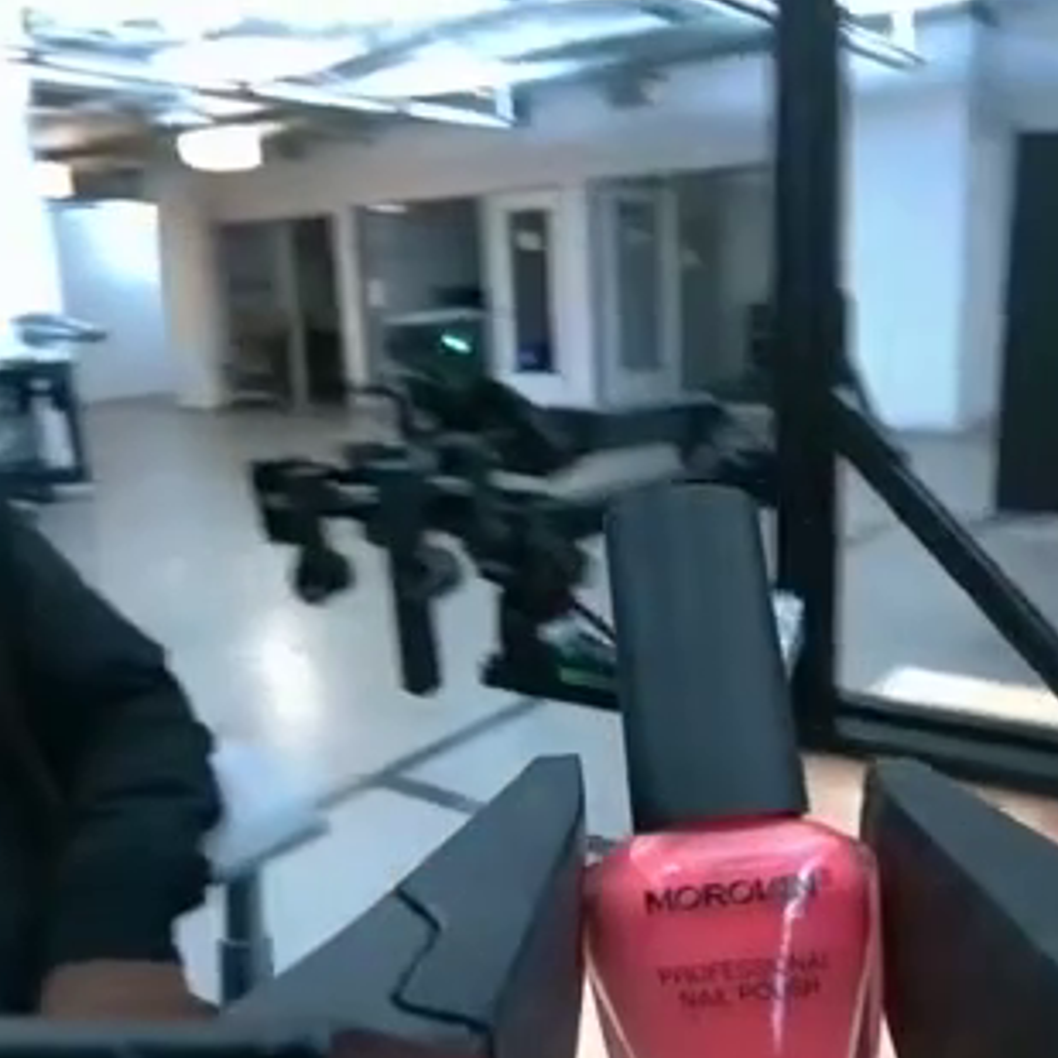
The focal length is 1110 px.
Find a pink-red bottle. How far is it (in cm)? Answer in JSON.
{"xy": [734, 891], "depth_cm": 9.1}
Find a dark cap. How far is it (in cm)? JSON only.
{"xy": [707, 703], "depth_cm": 9.9}
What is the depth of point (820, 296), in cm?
67.2
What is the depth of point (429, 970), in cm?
6.4
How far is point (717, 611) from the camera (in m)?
0.102
